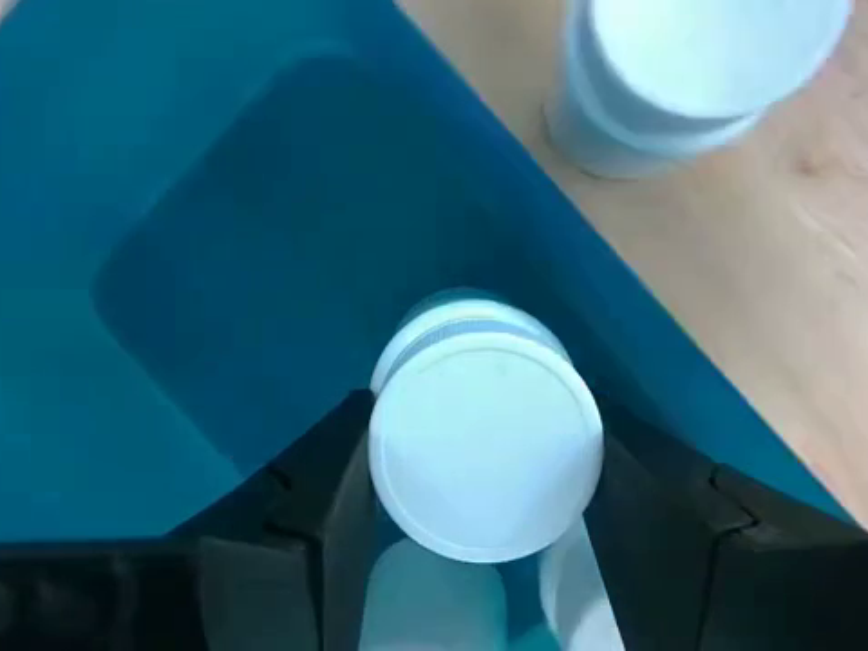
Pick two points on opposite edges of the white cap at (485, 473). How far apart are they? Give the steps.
Real size ≈ 3.6 cm
Edges: (485, 333), (485, 561)
Size in the image = 561 − 333 = 228 px
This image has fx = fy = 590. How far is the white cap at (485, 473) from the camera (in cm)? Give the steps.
Distance = focal length × real size ÷ size in the image = 590 × 3.6 ÷ 228 = 9.3 cm
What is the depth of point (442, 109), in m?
0.15
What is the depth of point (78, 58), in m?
0.12
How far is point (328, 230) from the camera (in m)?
0.16
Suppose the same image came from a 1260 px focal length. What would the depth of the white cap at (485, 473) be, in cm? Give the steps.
Distance = focal length × real size ÷ size in the image = 1260 × 3.6 ÷ 228 = 19.9 cm
